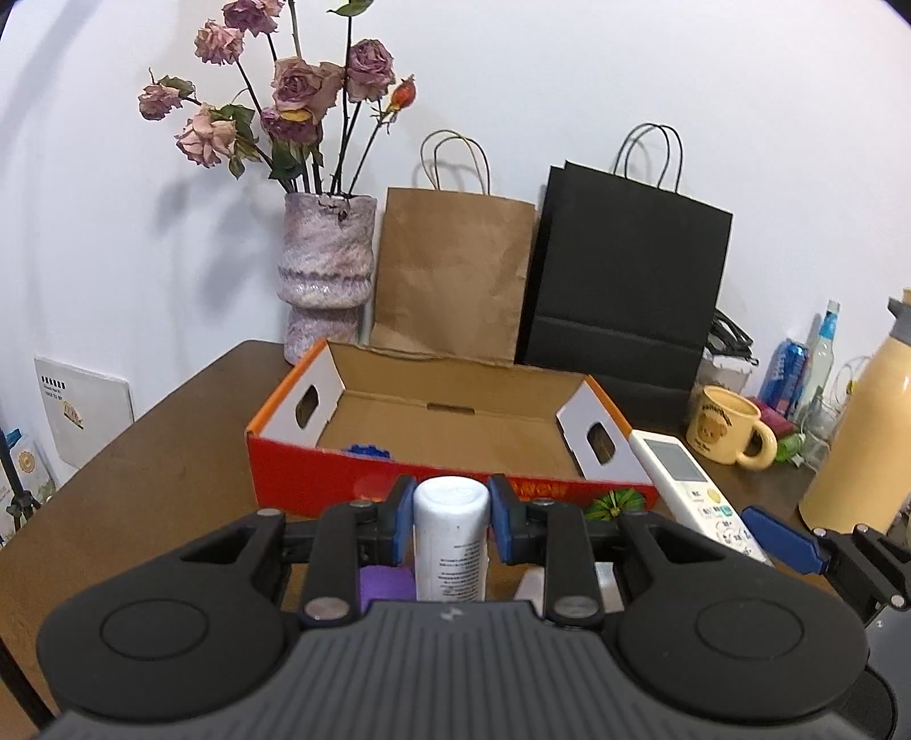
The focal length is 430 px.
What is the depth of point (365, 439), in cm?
43.7
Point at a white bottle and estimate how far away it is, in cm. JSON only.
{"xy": [450, 504], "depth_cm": 12.3}
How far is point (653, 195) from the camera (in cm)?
46.6
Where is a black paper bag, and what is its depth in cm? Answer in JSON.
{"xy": [627, 258], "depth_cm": 49.6}
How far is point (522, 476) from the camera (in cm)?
29.6
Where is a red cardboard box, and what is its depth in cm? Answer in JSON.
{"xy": [548, 430], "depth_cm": 51.7}
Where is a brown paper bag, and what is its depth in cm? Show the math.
Position in the image: (454, 253)
Edges: (381, 234), (528, 255)
Size in pixels = √((528 - 381)² + (255 - 234)²) = 148 px
Actual size ≈ 20.7 cm
Depth = focal length · actual size / size in pixels = 430 · 20.7 / 148 = 60.1 cm
